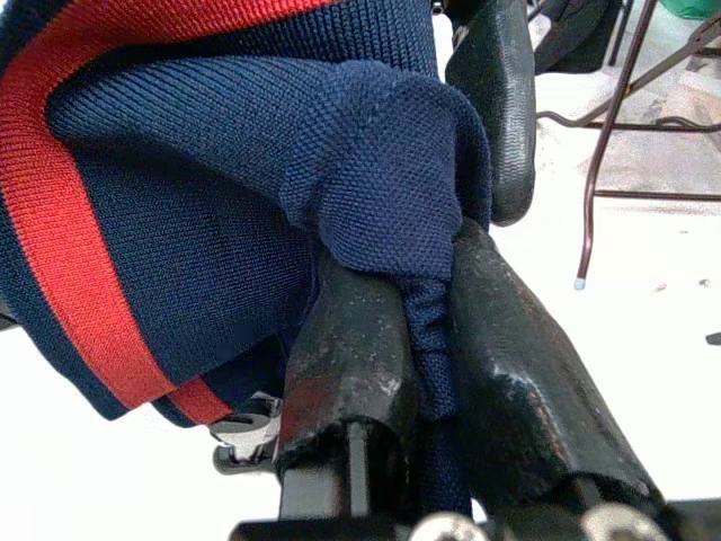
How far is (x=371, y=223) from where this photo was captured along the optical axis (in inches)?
2.54

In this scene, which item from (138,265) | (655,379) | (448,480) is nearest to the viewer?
(448,480)

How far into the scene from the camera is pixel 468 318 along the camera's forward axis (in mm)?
62

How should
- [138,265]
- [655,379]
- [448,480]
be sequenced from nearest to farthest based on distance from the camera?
[448,480]
[138,265]
[655,379]

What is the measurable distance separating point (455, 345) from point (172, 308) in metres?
0.070

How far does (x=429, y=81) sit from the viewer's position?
66 mm

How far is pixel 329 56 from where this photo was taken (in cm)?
7.3

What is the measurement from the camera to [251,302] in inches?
4.32

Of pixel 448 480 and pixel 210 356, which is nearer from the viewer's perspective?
pixel 448 480

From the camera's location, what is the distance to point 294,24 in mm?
72

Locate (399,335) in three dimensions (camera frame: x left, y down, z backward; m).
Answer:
(-0.005, 0.009, -0.060)

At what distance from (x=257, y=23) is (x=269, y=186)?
2.6 cm

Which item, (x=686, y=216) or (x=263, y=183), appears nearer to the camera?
(x=263, y=183)

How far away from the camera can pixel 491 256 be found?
0.070 meters

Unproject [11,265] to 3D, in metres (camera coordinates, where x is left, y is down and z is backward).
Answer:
(0.070, 0.000, -0.091)

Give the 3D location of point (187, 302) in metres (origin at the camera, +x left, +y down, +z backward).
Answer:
(0.040, 0.008, -0.105)

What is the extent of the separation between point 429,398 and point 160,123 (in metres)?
0.060

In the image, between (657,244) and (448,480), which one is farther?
(657,244)

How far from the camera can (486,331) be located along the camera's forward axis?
60 millimetres

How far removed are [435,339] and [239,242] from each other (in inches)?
2.17

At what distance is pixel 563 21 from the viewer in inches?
29.20

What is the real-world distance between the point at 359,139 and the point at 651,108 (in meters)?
1.146
